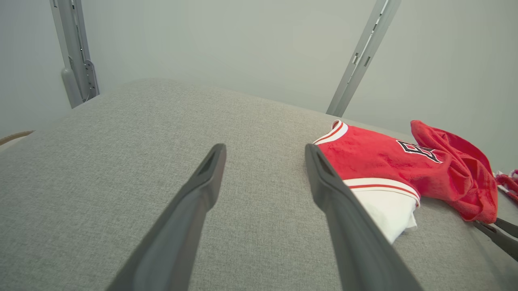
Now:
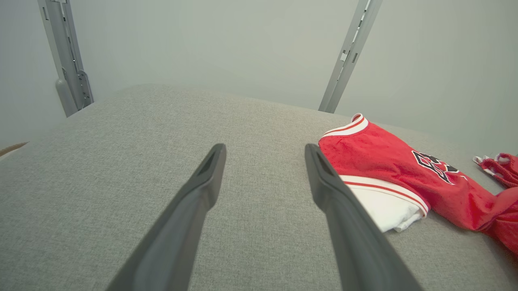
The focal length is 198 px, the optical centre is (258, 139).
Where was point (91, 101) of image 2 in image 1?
[97, 92]
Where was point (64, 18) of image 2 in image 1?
[73, 6]
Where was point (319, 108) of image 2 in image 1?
[327, 111]
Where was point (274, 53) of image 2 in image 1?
[285, 52]
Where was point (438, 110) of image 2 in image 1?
[449, 119]
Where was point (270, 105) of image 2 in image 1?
[280, 107]
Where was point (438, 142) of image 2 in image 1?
hidden
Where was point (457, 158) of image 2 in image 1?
hidden
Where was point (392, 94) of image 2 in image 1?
[403, 100]
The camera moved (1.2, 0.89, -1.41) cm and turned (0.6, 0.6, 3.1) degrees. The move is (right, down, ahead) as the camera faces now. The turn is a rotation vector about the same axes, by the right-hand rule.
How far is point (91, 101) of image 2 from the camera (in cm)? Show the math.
Same point in image 1: (97, 92)
Lens distortion: small
With the camera's turn undone = (97, 92) rotated by (-0.6, -0.6, -3.1) degrees = (92, 103)
Parallax in y = 103 - 101 = 2 px, too small to triangulate
Depth by eye: about 81.5 cm
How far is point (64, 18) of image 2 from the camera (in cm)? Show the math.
Same point in image 1: (73, 6)
Lens distortion: too large to triangulate
Depth by eye: about 62.2 cm
